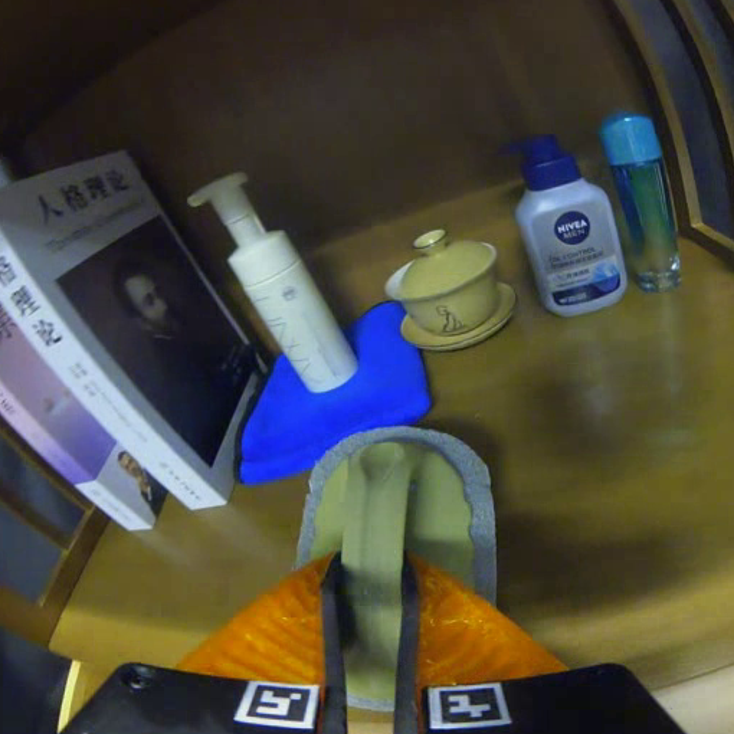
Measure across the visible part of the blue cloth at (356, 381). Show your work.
Physical span ≈ 13.2 cm
Edge pixels: (242, 434), (419, 352)
Span in pixels = √((419 − 242)² + (434 − 352)²) = 195 px
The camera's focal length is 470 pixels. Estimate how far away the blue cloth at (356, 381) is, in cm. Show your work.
Distance = focal length × physical span ÷ span in pixels = 470 × 13.2 ÷ 195 = 31.8 cm
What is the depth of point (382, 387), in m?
0.288
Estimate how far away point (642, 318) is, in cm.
27.8
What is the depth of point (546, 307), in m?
0.335
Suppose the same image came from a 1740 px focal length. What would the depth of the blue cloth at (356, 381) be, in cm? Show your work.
Distance = focal length × physical span ÷ span in pixels = 1740 × 13.2 ÷ 195 = 117.8 cm
